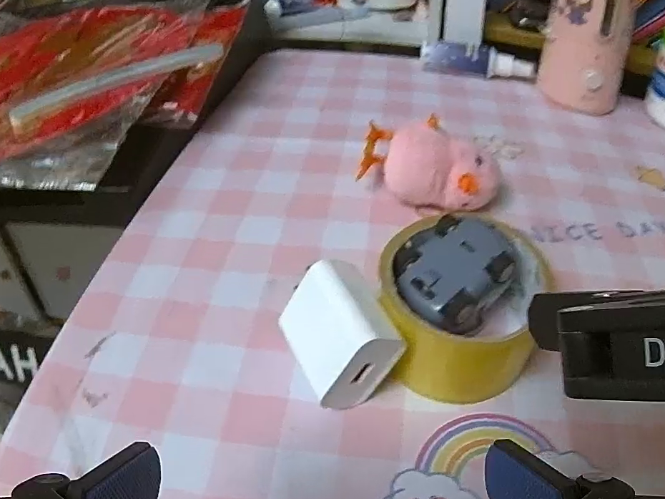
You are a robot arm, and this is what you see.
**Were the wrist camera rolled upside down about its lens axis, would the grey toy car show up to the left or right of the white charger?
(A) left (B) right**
A

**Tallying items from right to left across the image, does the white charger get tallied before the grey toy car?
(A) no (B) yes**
A

